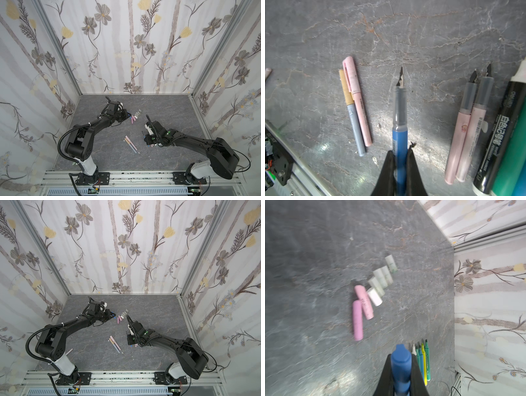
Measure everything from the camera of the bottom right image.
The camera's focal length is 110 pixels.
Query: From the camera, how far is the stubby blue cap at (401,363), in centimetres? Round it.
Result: 6
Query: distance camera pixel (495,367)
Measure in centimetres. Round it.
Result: 55
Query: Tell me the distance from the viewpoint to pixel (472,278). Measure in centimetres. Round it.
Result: 62
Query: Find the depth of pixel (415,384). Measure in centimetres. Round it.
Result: 6
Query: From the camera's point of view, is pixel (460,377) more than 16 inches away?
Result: Yes.
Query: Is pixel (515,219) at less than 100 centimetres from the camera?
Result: Yes.
